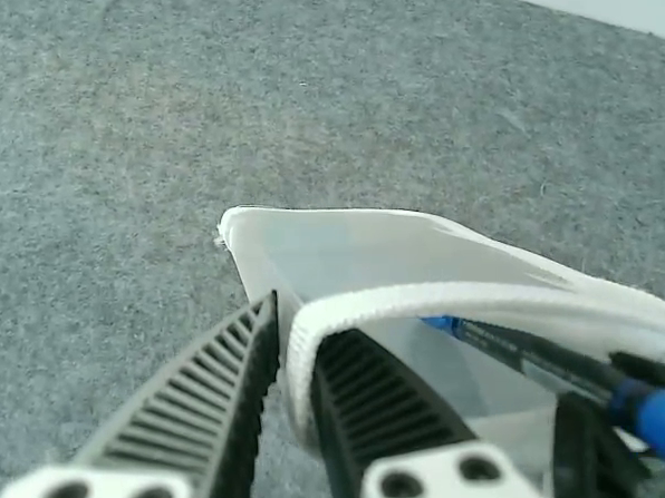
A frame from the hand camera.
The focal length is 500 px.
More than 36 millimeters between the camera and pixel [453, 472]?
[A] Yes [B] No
A

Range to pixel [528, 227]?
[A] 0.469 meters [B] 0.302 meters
B

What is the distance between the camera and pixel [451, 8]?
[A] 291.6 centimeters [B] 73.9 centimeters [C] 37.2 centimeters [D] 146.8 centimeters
C

